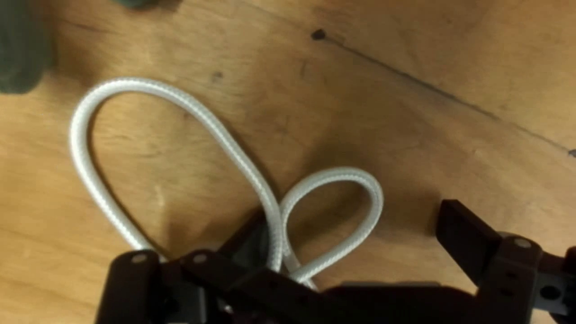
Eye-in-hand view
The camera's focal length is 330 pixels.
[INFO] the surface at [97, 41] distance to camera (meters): 0.133
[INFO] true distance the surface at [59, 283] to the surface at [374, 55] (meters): 0.170
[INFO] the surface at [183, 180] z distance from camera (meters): 0.144
